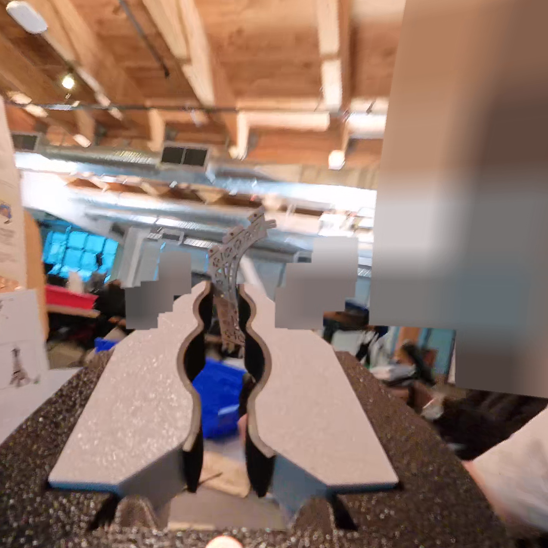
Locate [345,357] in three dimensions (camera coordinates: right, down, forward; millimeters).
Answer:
(19, 24, 96)

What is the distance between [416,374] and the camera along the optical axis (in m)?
0.952

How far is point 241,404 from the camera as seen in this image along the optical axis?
43.2 cm

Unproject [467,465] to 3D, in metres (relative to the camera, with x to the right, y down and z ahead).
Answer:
(0.257, 0.264, 0.476)

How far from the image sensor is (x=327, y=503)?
0.058m

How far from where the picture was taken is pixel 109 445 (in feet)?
0.203

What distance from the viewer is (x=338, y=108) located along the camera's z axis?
3497mm

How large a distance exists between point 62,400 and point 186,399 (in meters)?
0.029

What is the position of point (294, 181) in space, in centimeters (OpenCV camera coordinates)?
(17.8, -95.6, 408.1)

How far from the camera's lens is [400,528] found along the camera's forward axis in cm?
5.5

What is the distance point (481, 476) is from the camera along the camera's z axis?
0.447m

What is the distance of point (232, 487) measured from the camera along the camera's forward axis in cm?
37.2

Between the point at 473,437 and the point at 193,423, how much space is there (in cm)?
105.5

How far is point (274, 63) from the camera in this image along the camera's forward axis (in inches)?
143.59
